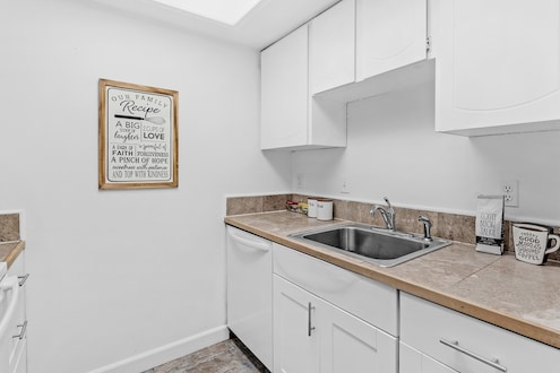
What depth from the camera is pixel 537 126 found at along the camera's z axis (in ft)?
3.40

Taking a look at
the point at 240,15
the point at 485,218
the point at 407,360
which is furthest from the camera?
the point at 240,15

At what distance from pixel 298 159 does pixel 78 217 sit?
1576mm

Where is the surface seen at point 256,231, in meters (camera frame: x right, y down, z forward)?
(-0.14, 0.27, 1.81)

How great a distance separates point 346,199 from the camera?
206 centimetres

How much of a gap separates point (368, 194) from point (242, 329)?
48.5 inches

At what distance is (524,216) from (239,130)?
5.90 ft

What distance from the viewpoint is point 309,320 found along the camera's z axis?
4.58ft

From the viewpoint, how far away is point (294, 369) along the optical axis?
1.53m

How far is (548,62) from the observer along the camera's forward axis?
0.88m

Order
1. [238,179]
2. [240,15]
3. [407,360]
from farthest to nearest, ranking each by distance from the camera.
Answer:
[238,179]
[240,15]
[407,360]

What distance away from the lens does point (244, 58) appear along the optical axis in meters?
2.28

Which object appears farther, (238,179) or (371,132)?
(238,179)

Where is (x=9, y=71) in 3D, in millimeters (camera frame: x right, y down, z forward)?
(-1350, -576, 1508)

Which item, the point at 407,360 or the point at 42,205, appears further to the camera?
the point at 42,205

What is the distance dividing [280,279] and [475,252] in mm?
947

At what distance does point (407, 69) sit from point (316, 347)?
53.5 inches

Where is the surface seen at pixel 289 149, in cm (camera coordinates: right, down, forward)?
(8, -31, 243)

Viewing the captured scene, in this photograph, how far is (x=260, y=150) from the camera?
239 cm

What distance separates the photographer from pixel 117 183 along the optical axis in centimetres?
181

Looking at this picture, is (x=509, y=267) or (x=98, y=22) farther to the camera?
(x=98, y=22)

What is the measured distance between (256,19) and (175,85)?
0.68m

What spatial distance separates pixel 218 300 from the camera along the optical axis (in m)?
2.23
